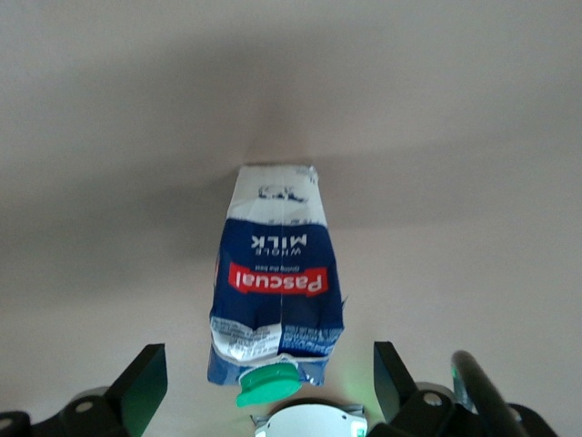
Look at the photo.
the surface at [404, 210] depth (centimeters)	36.0
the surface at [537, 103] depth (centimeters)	30.0
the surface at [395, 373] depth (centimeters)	12.1
